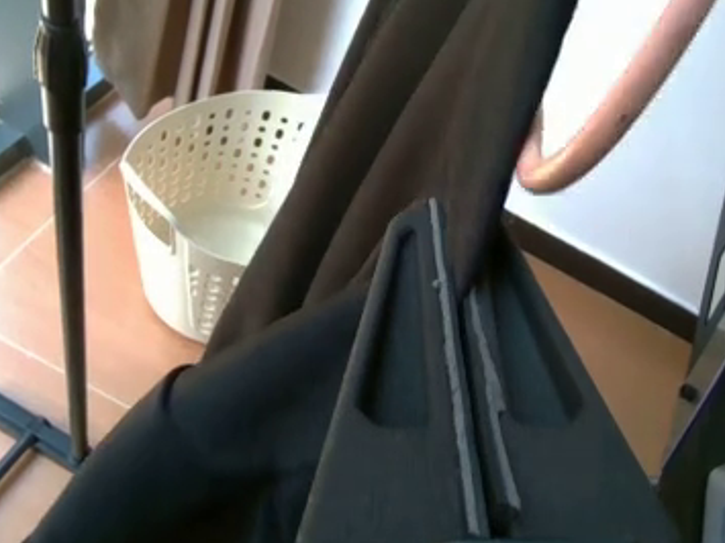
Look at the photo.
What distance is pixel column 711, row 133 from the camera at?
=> 1.26 meters.
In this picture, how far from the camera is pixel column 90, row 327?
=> 1.22 meters.
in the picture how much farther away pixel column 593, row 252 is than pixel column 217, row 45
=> 0.25 meters.
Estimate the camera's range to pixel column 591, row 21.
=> 1.20 meters.
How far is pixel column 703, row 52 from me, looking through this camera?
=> 1.16 meters.
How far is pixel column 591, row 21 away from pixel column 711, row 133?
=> 0.33 meters.
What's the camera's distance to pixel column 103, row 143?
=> 1.50 meters.
